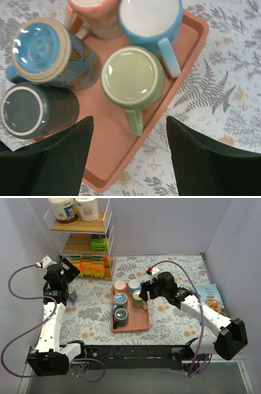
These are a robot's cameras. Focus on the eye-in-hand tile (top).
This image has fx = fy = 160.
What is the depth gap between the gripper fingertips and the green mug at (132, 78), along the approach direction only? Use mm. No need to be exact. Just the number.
66
